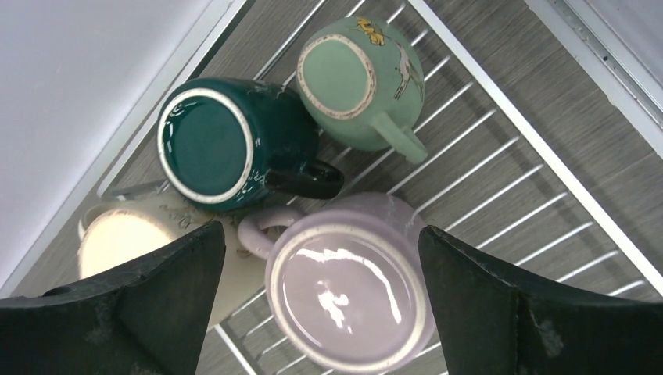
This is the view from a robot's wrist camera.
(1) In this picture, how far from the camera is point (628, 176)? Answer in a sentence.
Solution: I'd estimate 0.24 meters.
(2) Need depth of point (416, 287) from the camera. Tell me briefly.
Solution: About 0.17 meters.
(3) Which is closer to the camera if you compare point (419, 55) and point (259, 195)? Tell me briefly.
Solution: Looks like point (259, 195).
